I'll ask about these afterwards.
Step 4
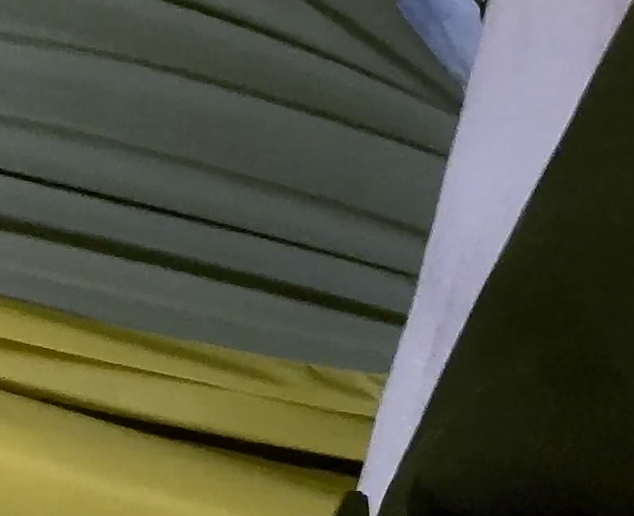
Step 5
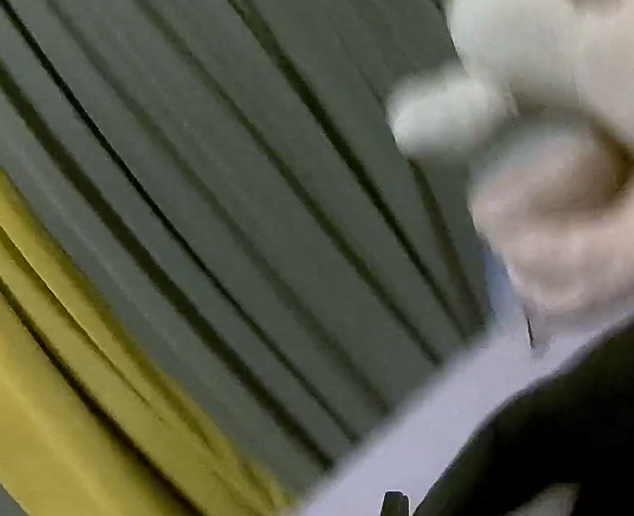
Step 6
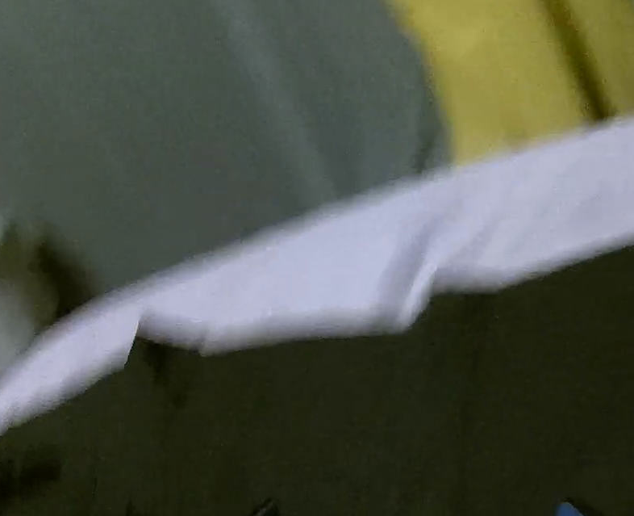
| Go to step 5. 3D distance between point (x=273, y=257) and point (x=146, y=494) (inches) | 20 |
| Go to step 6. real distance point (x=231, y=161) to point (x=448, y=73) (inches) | 20 |
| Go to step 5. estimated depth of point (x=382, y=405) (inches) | 47 |
